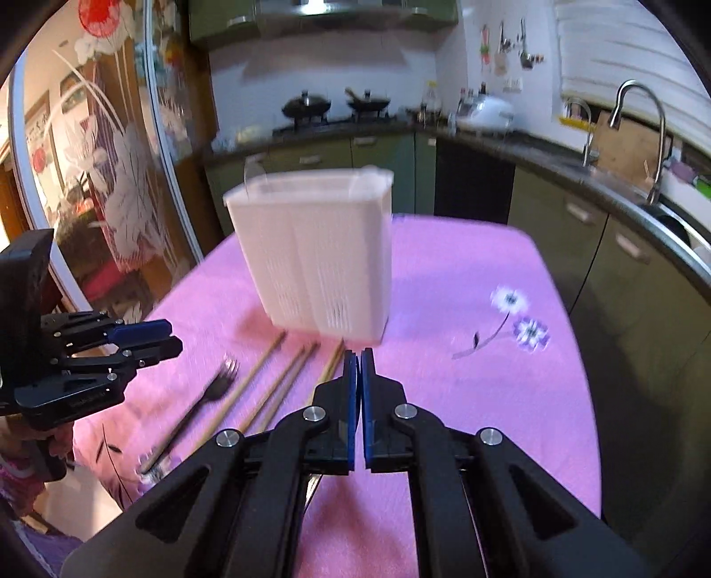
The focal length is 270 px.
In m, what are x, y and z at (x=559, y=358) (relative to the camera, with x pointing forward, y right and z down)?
(0.228, 0.223, 0.070)

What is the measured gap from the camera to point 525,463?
53mm

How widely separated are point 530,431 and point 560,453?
0.04m

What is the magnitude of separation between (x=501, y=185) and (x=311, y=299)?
0.94 metres

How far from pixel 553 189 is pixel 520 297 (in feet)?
1.89

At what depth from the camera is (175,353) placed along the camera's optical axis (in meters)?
0.18

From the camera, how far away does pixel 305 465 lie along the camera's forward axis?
0.07 meters

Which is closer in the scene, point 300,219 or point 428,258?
point 300,219

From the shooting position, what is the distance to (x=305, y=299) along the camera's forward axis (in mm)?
259

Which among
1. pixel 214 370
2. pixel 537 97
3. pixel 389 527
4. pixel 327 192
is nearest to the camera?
pixel 389 527

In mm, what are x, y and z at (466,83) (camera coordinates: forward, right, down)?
(1327, 769, -1425)

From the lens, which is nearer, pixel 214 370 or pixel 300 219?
pixel 300 219

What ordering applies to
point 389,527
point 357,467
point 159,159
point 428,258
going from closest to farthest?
point 389,527, point 357,467, point 428,258, point 159,159

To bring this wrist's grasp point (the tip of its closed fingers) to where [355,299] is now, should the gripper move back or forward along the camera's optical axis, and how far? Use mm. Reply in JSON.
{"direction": "forward", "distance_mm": 110}

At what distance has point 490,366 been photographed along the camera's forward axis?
23.9 centimetres

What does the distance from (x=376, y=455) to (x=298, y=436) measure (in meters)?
0.02

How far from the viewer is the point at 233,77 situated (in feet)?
4.50

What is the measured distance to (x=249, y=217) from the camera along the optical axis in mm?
212

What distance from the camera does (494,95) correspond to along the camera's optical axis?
1229mm

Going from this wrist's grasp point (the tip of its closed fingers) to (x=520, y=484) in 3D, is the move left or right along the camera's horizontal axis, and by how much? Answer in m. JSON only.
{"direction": "right", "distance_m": 0.043}

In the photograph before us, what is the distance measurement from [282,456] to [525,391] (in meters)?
0.24

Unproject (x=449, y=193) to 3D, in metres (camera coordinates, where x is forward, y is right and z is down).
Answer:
(1.267, 0.488, -0.511)

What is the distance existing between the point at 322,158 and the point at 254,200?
142.3 centimetres

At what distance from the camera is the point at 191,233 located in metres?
1.14

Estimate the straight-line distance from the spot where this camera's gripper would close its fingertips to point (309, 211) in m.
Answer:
0.12

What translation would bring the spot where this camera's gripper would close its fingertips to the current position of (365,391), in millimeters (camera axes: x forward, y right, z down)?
(-37, 3, -2)

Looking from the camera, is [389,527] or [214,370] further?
[214,370]
